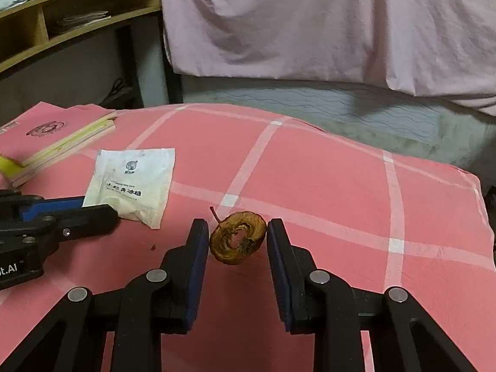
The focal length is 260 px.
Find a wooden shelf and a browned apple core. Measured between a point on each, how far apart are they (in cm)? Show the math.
Wooden shelf: pixel (34, 17), depth ≈ 47.7 cm
Browned apple core: pixel (237, 237), depth ≈ 12.7 cm
Offset in the image plane ≈ 67.1 cm
Depth offset = 47.7 − 12.7 = 35.0 cm
Total distance = √(offset in the image plane² + depth offset²) = √(67.1² + 35.0²) = 75.7 cm
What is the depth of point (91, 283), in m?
0.12
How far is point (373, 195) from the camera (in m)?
0.15
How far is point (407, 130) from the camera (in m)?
0.80
